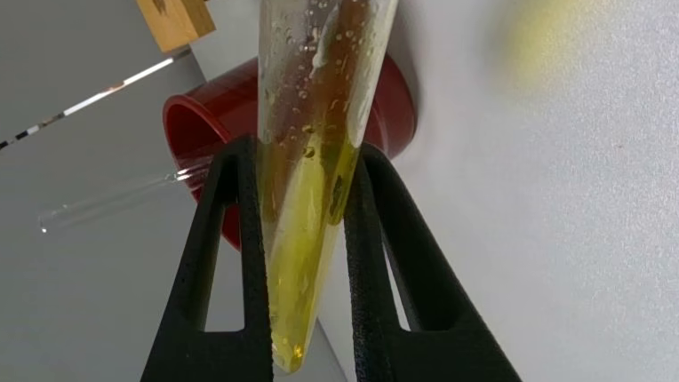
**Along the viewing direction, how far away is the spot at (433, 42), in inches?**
about 9.3 in

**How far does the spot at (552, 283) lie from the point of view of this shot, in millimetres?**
about 264 mm

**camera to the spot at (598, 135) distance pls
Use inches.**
about 8.1 in

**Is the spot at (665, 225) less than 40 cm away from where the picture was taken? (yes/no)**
yes

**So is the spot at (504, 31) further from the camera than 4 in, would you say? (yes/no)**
yes

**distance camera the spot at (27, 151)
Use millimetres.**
about 359 mm

